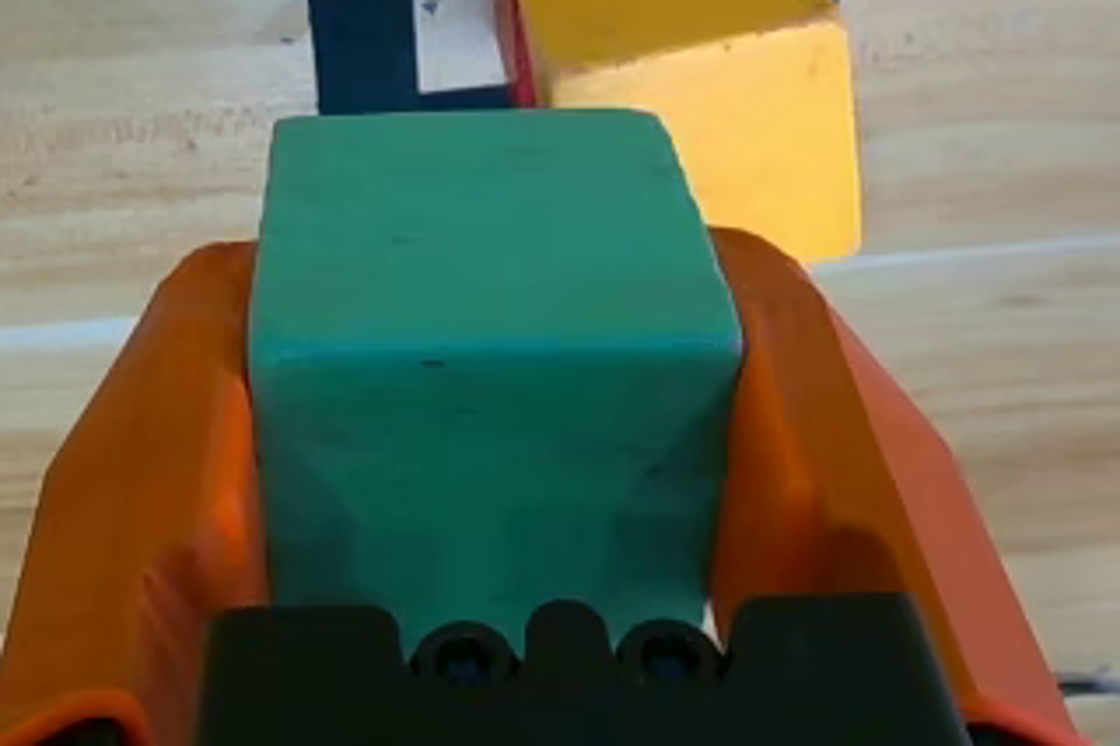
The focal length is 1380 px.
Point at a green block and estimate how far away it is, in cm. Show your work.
Location: (498, 330)
Edge pixels: (250, 378), (736, 378)
Span in the image = 736 - 250 = 486 px
True span: about 4.0 cm
Depth = focal length * true span / span in the image = 1380 * 4.0 / 486 = 11.4 cm
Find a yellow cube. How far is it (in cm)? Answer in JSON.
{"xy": [708, 26], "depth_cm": 18.6}
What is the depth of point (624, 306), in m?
0.12
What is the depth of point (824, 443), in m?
0.10
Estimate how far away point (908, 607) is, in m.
0.08
